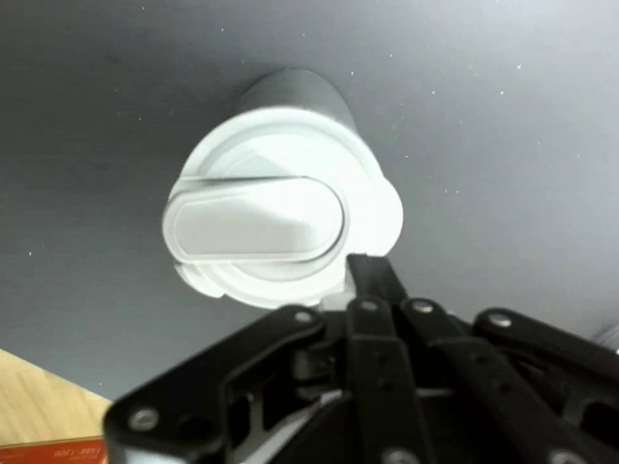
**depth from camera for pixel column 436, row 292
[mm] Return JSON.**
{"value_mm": 478}

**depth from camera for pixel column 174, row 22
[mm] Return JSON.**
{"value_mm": 380}

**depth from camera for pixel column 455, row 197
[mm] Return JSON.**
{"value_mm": 440}

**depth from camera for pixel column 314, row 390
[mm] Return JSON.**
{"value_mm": 124}

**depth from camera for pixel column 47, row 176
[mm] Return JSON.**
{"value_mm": 428}

